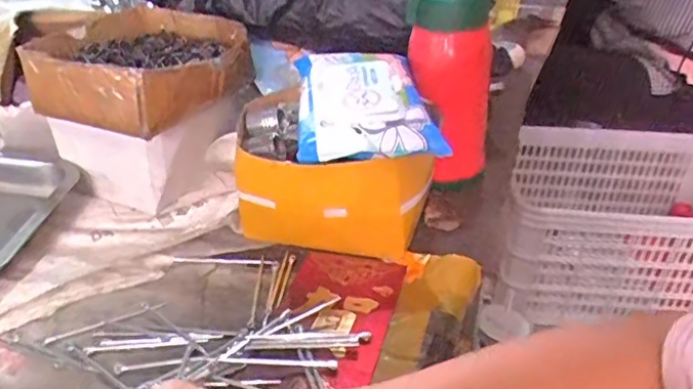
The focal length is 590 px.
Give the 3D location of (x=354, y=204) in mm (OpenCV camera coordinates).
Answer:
(6, 8, 470)

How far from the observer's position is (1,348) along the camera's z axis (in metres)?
0.434

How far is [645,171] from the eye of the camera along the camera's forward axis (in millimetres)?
1631

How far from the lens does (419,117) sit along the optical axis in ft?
1.495

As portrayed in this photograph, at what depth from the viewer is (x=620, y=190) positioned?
1636mm

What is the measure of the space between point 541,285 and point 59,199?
3.340 ft

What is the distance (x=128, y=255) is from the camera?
0.516 metres

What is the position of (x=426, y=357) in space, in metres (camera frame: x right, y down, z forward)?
(0.056, 0.114, 0.407)

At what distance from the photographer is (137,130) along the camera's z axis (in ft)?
1.626

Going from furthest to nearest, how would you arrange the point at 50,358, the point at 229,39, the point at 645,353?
the point at 229,39 → the point at 50,358 → the point at 645,353

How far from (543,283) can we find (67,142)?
1018 millimetres

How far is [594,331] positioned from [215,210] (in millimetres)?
352

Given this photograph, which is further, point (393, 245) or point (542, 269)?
point (542, 269)

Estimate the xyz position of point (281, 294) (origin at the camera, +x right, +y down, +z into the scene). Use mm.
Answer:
(-52, 80, 470)

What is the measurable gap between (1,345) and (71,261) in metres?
0.090

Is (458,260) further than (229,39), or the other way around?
(229,39)

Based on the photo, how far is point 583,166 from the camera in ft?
5.264

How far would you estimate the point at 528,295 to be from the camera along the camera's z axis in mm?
1276

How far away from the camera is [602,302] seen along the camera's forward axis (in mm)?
1314

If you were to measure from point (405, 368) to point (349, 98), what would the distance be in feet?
0.695

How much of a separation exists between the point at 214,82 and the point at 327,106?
13.0cm

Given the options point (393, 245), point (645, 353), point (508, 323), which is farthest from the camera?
point (508, 323)

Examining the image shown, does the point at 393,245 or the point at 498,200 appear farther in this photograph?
the point at 498,200
